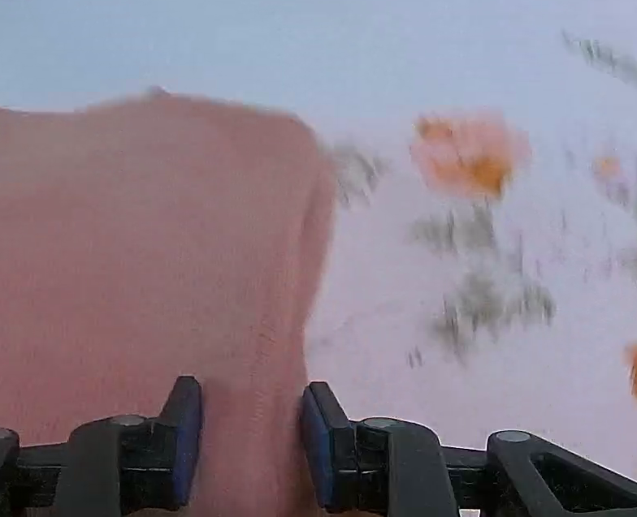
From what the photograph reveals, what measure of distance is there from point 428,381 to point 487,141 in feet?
0.426

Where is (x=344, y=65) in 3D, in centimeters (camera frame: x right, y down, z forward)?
(1.5, -10.4, 31.7)

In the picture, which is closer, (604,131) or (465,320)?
(465,320)

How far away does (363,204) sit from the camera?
23.9 centimetres

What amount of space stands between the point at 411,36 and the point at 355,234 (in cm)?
16.8

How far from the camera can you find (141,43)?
0.354m

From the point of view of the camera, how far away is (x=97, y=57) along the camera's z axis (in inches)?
13.70

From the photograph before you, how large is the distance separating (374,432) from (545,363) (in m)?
0.105

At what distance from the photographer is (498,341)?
0.190 m

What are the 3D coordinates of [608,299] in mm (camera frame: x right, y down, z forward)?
(104, 15, 199)

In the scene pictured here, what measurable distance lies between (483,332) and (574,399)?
3.8cm

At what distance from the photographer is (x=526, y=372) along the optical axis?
0.180m

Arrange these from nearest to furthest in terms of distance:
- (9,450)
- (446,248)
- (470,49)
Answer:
(9,450), (446,248), (470,49)

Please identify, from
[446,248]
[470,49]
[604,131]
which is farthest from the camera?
[470,49]

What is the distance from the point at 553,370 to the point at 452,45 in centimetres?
21.3

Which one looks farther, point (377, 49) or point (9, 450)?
point (377, 49)

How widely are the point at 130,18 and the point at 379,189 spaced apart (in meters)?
0.250

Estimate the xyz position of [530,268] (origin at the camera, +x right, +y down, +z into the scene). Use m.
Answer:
(0.078, 0.004, 0.212)

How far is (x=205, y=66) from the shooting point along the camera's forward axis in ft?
1.070

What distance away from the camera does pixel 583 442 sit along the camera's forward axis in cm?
16.1

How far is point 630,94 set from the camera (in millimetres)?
290

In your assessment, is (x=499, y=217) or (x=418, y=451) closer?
(x=418, y=451)

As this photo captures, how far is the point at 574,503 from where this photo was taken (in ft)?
0.258
